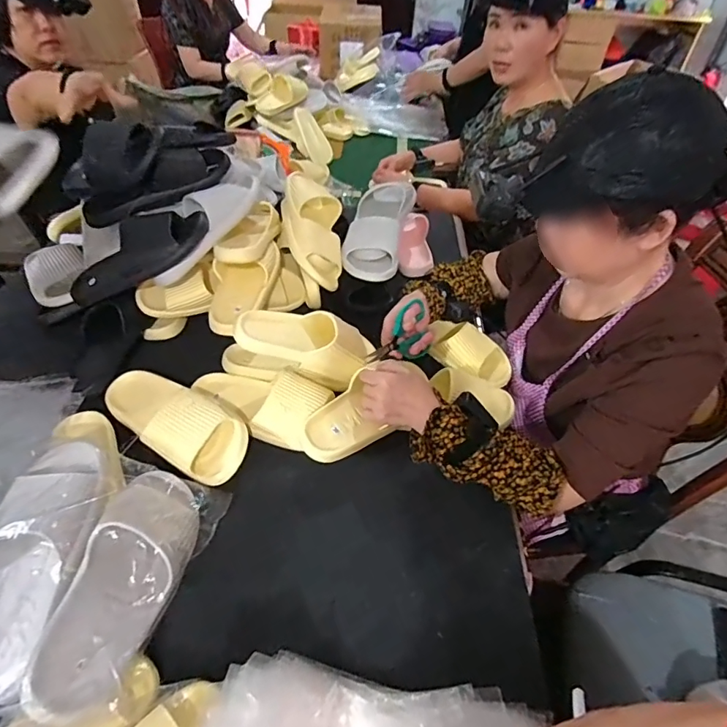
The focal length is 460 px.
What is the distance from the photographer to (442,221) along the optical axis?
1.199 meters

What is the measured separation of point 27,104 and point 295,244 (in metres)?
0.759

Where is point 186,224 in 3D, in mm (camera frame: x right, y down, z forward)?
(-296, -232, 771)

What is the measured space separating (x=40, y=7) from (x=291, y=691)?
5.129 feet

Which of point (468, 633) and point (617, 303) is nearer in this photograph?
point (468, 633)

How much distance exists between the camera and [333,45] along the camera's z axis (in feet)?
7.161

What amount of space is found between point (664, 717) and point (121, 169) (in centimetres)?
92.9

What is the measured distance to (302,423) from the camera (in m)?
0.679

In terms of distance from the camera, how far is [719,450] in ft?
5.440

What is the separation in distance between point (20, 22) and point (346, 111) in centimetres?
109.5

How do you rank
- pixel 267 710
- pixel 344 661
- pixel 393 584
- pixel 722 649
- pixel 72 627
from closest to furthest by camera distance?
pixel 267 710 < pixel 72 627 < pixel 344 661 < pixel 393 584 < pixel 722 649

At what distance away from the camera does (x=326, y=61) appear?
89.16 inches

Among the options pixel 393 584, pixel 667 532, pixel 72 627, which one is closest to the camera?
pixel 72 627

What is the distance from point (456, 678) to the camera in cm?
53.0

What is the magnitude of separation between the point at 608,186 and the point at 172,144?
0.681 m

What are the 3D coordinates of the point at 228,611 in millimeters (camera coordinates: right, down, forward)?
(-159, 292, 543)

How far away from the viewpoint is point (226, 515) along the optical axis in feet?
1.994

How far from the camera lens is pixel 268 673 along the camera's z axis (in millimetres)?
425

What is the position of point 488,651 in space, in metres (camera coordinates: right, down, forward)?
(0.149, 0.342, 0.548)

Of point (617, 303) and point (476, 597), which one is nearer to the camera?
point (476, 597)

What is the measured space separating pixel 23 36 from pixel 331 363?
1.214 m

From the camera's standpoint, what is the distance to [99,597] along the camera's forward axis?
1.546ft

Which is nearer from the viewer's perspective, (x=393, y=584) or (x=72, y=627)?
(x=72, y=627)
